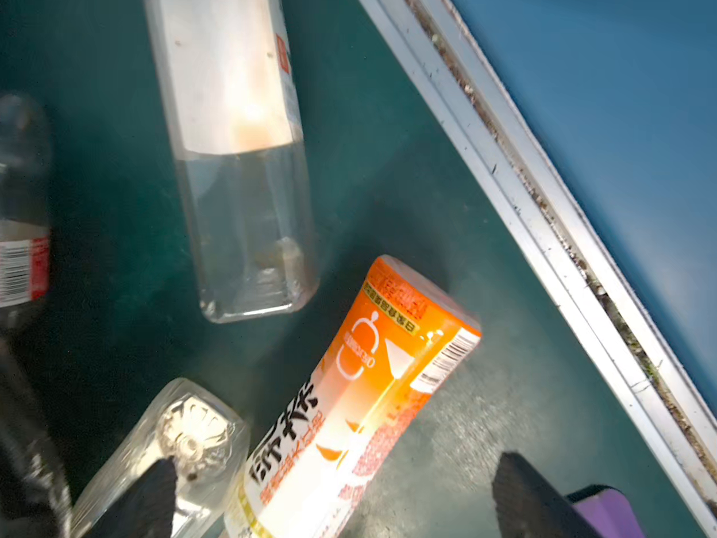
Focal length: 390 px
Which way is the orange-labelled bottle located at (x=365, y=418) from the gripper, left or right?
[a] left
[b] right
[b] right

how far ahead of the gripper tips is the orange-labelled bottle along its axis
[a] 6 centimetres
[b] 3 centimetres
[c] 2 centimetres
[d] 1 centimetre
[a] 6 centimetres

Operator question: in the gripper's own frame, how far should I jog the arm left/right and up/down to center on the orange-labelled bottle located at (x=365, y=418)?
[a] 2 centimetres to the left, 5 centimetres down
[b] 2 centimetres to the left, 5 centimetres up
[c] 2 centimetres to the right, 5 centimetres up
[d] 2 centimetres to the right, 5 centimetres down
[d] 2 centimetres to the right, 5 centimetres down

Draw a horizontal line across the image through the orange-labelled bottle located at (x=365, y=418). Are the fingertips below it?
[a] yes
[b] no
[a] yes

